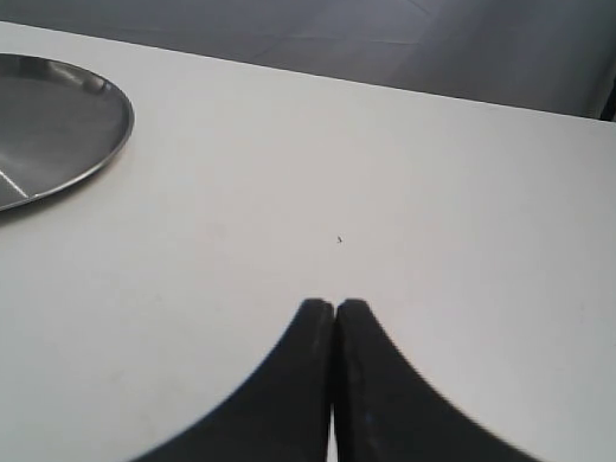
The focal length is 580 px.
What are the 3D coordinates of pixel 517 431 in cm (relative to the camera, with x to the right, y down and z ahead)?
(11.0, 10.6, 31.1)

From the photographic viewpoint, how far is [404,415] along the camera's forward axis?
7.4cm

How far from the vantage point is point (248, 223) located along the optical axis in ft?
1.37

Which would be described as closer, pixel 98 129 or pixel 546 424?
pixel 546 424

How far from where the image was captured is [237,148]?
0.50 metres

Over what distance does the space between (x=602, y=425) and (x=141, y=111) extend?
0.43 meters

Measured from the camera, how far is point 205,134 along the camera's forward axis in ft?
1.67

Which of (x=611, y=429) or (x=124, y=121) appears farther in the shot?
(x=124, y=121)

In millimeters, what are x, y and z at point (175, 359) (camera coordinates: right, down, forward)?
(-70, 68, 316)

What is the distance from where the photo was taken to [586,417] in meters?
0.33

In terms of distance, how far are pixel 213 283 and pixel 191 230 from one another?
54 mm

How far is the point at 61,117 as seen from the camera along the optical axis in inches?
19.30

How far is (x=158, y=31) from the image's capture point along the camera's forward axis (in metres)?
0.93

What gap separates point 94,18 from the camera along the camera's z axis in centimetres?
92.3

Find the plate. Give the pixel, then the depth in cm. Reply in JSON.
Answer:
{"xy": [20, 126], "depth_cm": 47.3}

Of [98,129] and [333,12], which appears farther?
[333,12]

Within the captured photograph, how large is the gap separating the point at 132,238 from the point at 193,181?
8.0 cm

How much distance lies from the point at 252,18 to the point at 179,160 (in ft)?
1.72
